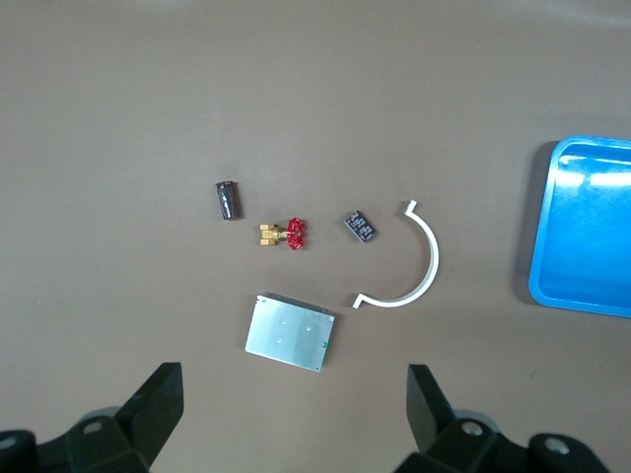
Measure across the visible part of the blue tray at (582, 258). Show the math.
Real span ≈ 26.5 cm
Opposite edges: (580, 136), (580, 309)
Span in pixels = 309 - 136 = 173 px
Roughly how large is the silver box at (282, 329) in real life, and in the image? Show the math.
Real span ≈ 12.7 cm
Opposite edges: (252, 320), (327, 342)
Span in pixels = sqrt((327 - 252)^2 + (342 - 320)^2) = 78 px
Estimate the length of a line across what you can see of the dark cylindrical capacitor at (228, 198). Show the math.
Real span ≈ 6.1 cm
Opposite edges: (225, 182), (232, 219)
Span in pixels = sqrt((232 - 225)^2 + (219 - 182)^2) = 38 px
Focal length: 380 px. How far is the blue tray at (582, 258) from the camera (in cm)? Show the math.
Distance from the camera = focal length * real span / span in pixels = 380 * 26.5 / 173 = 58.2 cm
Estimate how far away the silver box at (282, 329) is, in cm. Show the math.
Distance from the camera = focal length * real span / span in pixels = 380 * 12.7 / 78 = 61.9 cm
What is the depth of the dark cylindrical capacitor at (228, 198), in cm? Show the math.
Distance from the camera = focal length * real span / span in pixels = 380 * 6.1 / 38 = 61.0 cm
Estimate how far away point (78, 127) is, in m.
0.664
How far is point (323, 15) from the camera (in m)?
0.614
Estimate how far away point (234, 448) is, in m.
0.687
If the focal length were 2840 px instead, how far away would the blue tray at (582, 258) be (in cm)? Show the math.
Distance from the camera = focal length * real span / span in pixels = 2840 * 26.5 / 173 = 435.0 cm
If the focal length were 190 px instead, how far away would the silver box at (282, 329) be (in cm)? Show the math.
Distance from the camera = focal length * real span / span in pixels = 190 * 12.7 / 78 = 30.9 cm
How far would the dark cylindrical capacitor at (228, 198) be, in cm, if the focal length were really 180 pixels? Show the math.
Distance from the camera = focal length * real span / span in pixels = 180 * 6.1 / 38 = 28.9 cm
